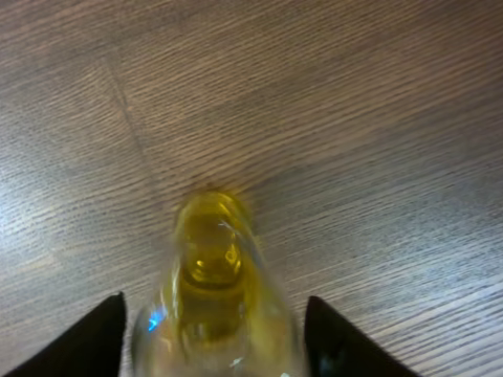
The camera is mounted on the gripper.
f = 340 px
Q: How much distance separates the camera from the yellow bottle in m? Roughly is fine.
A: The yellow bottle lies at roughly 0.19 meters from the camera.
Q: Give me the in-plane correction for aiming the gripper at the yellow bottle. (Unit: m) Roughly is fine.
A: Before approaching the yellow bottle, the arm must first move 0.00 meters right and 0.08 meters down.
